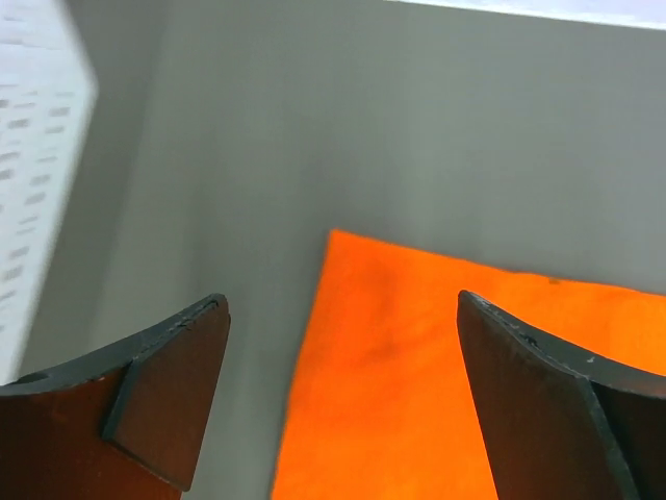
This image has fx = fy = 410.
In a straight line, how far is the orange fabric at pixel column 382, row 426 from the fingertips? A rough figure will do. 0.07 m in a straight line.
